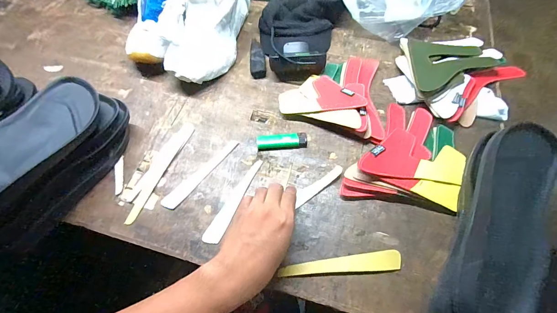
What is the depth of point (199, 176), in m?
0.46
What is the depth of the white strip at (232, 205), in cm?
43.2
